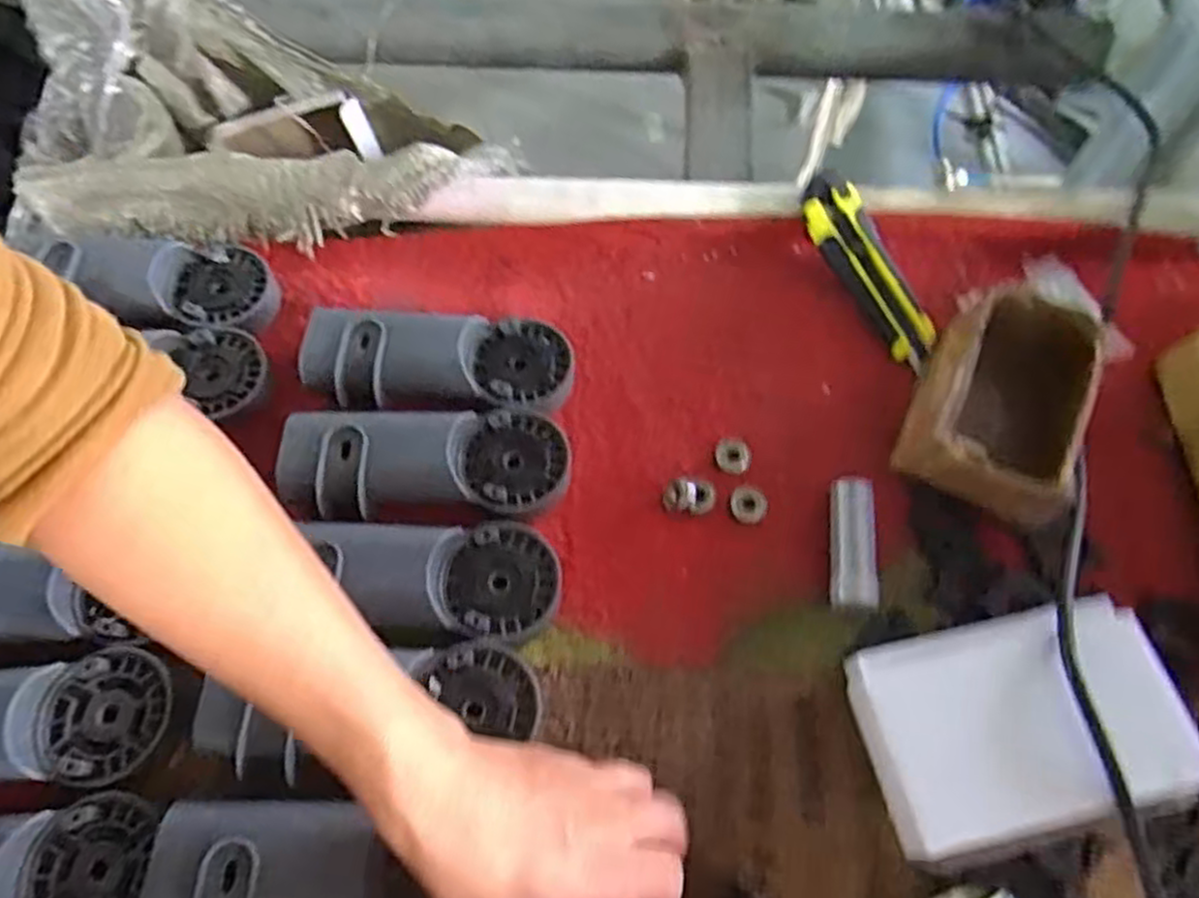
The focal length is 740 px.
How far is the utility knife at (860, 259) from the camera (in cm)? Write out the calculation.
Edge pixels: (810, 178), (920, 370)
Real span across the view ~ 15.0 cm
Span in the image = sqrt((920 - 810)**2 + (370 - 178)**2) = 221 px
Depth = focal length * real span / span in the image = 740 * 15.0 / 221 = 50.2 cm
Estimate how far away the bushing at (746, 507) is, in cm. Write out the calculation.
Edge pixels: (748, 485), (748, 525)
Real span across the view ~ 2.4 cm
Span in the image = 525 - 485 = 40 px
Depth = focal length * real span / span in the image = 740 * 2.4 / 40 = 44.4 cm
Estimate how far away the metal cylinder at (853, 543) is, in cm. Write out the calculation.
Edge pixels: (854, 476), (853, 609)
Real span across the view ~ 7.7 cm
Span in the image = sqrt((854 - 853)**2 + (609 - 476)**2) = 133 px
Depth = focal length * real span / span in the image = 740 * 7.7 / 133 = 42.8 cm
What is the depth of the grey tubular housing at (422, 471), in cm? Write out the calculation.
Edge pixels: (274, 467), (571, 466)
Real span across the view ~ 17.6 cm
Span in the image = sqrt((571 - 274)**2 + (467 - 466)**2) = 297 px
Depth = focal length * real span / span in the image = 740 * 17.6 / 297 = 43.9 cm
